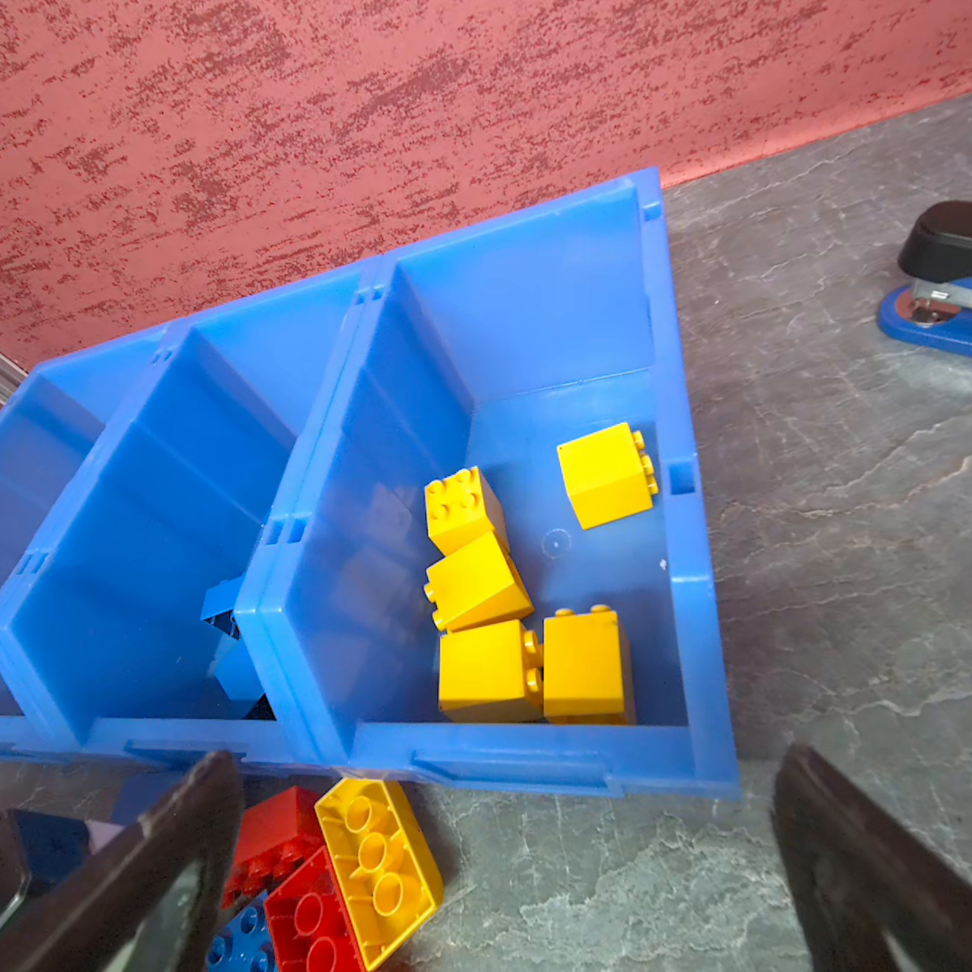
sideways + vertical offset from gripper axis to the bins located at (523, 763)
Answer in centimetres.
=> right: 0.7, then down: 7.3
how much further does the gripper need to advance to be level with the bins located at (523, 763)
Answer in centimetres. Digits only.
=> 6.0
